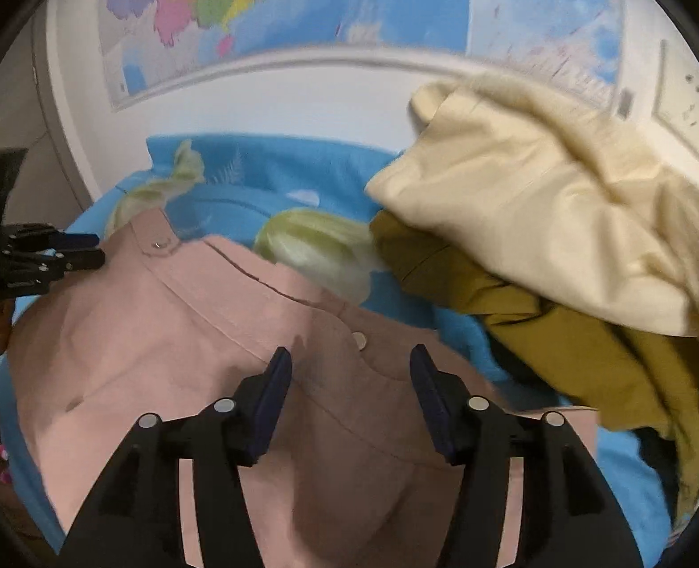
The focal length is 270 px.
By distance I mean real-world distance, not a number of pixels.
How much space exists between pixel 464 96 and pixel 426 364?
155mm

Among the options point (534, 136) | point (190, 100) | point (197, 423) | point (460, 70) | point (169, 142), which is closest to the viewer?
point (197, 423)

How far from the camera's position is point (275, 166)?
1.082ft

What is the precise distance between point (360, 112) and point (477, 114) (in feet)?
0.549

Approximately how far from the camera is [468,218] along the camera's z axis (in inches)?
5.29

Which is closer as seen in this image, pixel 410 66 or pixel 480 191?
pixel 480 191

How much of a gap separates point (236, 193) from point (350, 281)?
0.187 m

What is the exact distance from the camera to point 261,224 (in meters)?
0.258

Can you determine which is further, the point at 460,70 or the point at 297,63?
the point at 297,63

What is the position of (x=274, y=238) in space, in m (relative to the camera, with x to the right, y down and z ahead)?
(-0.067, -0.041, 0.241)

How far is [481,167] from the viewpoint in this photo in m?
0.128

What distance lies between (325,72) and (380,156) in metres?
0.115

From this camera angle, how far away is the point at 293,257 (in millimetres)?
228

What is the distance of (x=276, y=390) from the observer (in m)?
0.090

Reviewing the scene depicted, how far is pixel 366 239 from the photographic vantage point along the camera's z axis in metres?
0.235

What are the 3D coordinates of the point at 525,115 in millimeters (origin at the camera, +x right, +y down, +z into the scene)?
(99, -94, 110)

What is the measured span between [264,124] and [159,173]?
0.817 ft

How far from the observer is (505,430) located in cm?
6.0

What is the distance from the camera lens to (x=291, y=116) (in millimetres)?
291

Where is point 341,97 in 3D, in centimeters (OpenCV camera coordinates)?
(-0.8, -20.0, 25.0)

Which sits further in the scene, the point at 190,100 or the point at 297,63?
the point at 190,100

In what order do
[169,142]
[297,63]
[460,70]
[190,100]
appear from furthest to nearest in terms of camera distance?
[169,142] → [190,100] → [297,63] → [460,70]

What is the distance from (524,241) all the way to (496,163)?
0.044m
